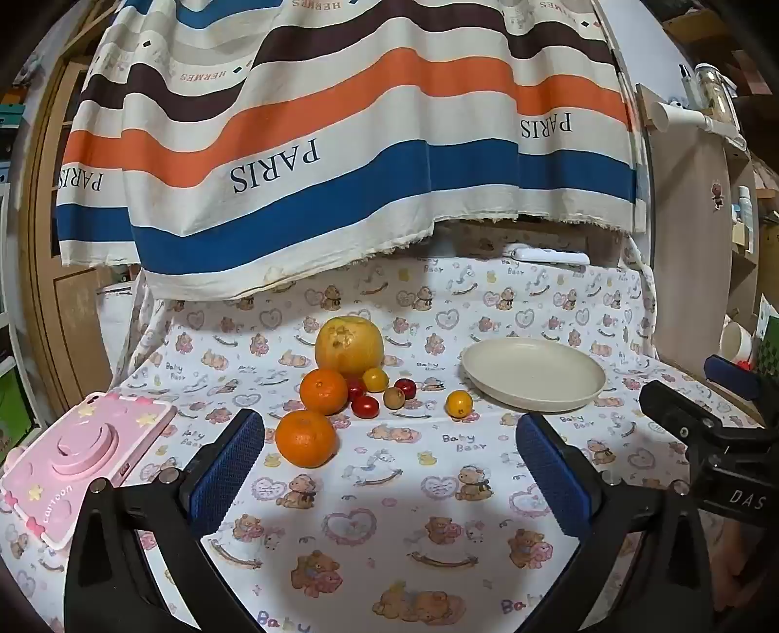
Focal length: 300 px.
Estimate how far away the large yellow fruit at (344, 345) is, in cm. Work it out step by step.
Physical span ≈ 8.4 cm
Edges: (315, 345), (383, 345)
Span in pixels = 383 - 315 = 68 px
Depth = focal length * physical span / span in pixels = 300 * 8.4 / 68 = 37.1 cm
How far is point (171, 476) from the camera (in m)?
0.058
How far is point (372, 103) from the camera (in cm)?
29.1
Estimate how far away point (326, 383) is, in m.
0.291
